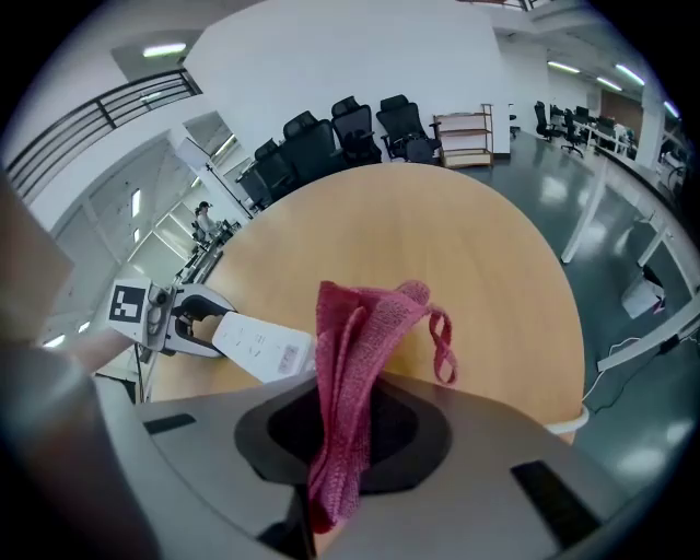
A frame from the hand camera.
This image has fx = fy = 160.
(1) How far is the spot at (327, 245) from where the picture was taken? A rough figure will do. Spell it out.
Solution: Twenty-six centimetres.
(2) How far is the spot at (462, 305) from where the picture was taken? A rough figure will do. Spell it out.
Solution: Thirteen centimetres.
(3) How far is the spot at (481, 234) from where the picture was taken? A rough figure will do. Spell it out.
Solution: Sixteen centimetres.
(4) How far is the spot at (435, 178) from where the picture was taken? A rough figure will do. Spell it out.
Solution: Twenty-seven centimetres.
